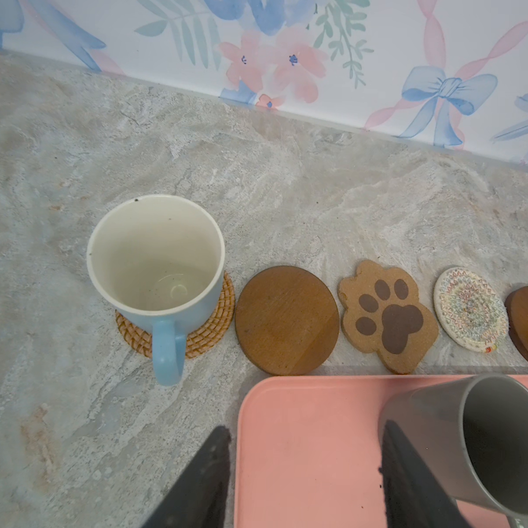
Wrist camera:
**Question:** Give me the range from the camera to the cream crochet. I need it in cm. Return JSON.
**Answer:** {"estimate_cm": 37.4}

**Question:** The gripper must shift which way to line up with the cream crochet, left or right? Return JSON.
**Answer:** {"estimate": "right"}

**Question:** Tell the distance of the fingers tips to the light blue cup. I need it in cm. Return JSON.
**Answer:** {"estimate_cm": 21.3}

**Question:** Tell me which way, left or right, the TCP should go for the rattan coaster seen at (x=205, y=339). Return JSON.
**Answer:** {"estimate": "left"}

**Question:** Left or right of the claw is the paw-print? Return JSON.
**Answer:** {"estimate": "right"}

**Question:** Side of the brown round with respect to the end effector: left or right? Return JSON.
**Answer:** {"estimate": "left"}

